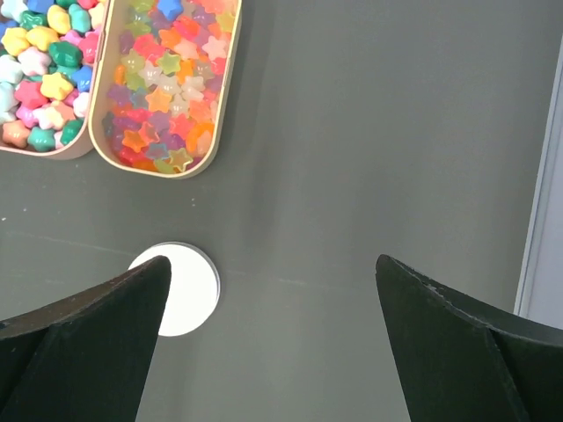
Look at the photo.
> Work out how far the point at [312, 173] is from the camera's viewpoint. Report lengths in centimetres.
The point at [312, 173] sits about 33.3 cm away.
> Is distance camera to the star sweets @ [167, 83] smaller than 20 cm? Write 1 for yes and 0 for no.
0
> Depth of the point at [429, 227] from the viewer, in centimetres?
34.6 cm, roughly.
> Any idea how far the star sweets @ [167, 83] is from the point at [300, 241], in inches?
Estimated: 7.3 in.
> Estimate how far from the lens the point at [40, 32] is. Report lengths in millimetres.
Approximately 281 mm.
